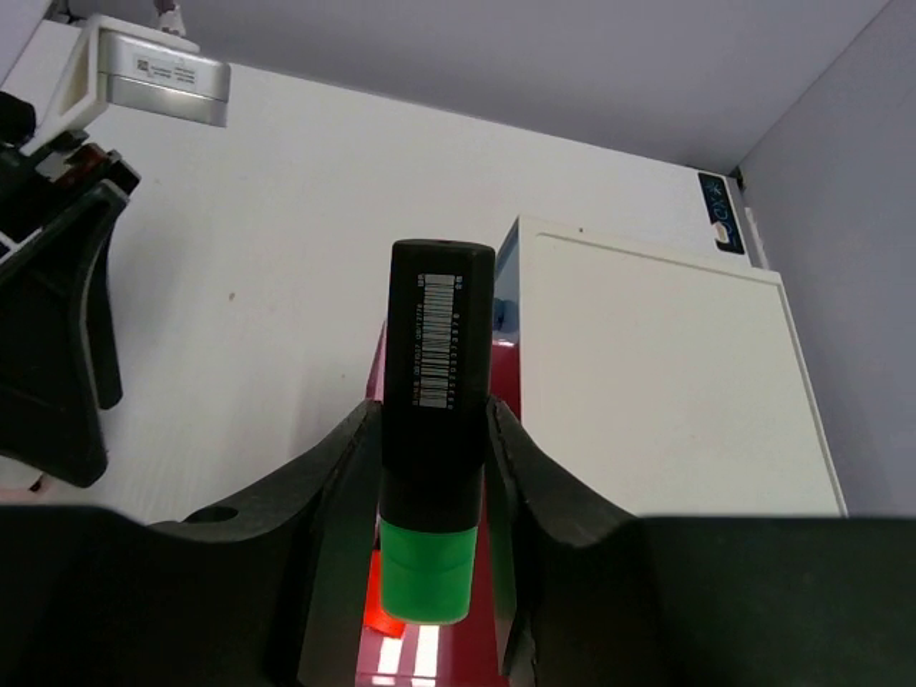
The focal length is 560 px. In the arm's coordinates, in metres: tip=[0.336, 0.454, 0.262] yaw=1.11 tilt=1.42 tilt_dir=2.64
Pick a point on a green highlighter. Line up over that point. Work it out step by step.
Green highlighter: pixel (440, 292)
Spot straight below the gripper: (434, 414)
Error right in the picture: about -0.008 m
Error up in the picture: about 0.015 m
Picture right, in the arm's axes = (cos(yaw), sin(yaw)) = (cos(1.11), sin(1.11)) = (0.445, 0.896)
Picture up, in the arm's axes = (-sin(yaw), cos(yaw)) = (-0.896, 0.445)
Move = error right * picture right + error up * picture up = -0.008 * (0.445, 0.896) + 0.015 * (-0.896, 0.445) = (-0.017, 0.000) m
Target = tip + move = (0.336, 0.454) + (-0.017, 0.000) = (0.319, 0.454) m
Distance to move = sqrt((-0.017)^2 + 0.000^2) = 0.017 m
Lined up before moving (within 0.02 m)? 0.017 < 0.02, so yes
